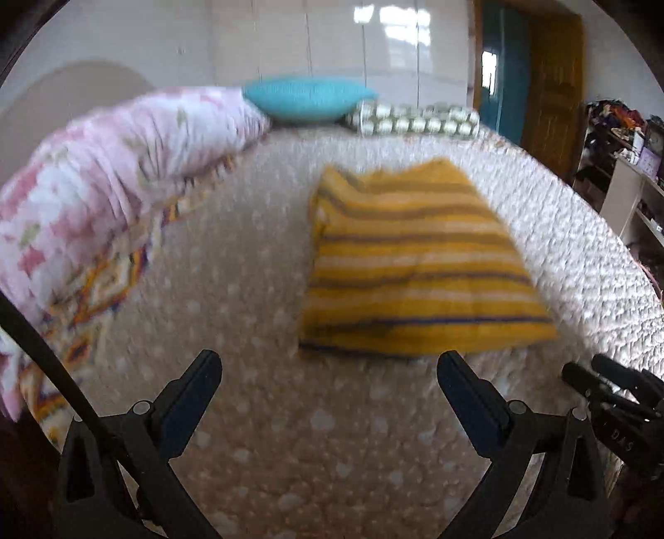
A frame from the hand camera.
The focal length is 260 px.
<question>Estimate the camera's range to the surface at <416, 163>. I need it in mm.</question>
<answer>roughly 468 mm</answer>
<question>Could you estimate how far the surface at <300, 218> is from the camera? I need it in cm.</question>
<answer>roughly 33.0 cm</answer>
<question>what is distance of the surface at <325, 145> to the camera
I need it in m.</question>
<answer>roughly 0.580 m</answer>
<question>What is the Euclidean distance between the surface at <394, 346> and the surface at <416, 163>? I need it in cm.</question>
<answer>roughly 43.2 cm</answer>
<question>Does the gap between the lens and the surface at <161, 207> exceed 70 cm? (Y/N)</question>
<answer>N</answer>
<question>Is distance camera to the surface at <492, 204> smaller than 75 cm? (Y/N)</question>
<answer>Y</answer>
